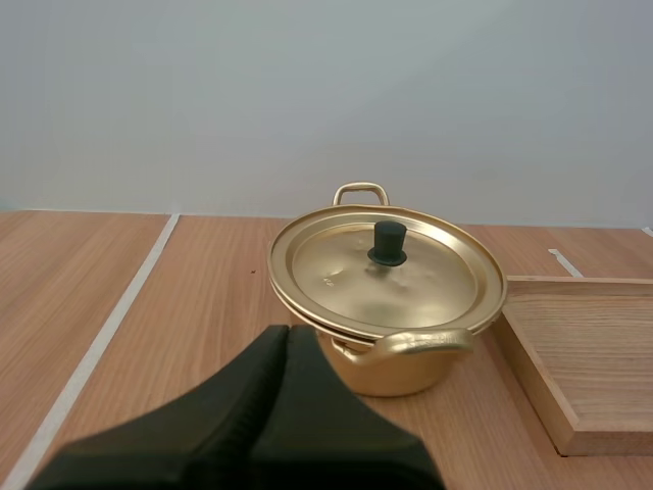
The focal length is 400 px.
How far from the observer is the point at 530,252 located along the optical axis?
0.455 m

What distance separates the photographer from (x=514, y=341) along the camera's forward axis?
0.299 m

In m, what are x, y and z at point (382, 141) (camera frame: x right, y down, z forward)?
(0.054, -0.115, 0.446)

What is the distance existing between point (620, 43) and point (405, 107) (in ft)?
0.744

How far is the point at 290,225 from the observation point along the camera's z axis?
0.318 m

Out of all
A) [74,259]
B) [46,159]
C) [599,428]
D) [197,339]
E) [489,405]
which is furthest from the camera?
[46,159]

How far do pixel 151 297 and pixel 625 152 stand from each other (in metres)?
0.545

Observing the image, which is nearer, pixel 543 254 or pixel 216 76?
pixel 216 76

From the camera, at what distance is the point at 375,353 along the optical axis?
20.5cm

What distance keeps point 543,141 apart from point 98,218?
526 millimetres

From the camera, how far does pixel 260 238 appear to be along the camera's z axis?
0.446m

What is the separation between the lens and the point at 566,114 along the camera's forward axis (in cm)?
44.0

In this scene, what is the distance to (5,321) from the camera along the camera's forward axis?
31.1 cm

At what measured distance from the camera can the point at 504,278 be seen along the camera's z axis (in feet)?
0.905

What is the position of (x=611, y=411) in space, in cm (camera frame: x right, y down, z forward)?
(18.6, 11.2, 26.2)

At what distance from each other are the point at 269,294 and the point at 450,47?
0.304 metres

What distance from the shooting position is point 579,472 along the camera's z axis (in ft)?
0.768

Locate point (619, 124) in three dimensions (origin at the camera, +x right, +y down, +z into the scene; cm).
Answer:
(32.7, -13.7, 44.8)

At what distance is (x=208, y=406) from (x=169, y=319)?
28.1cm

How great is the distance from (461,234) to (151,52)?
34.2cm

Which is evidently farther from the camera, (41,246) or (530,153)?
(530,153)

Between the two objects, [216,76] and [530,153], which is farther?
[530,153]

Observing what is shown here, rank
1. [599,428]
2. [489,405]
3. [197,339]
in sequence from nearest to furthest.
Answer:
[599,428], [489,405], [197,339]
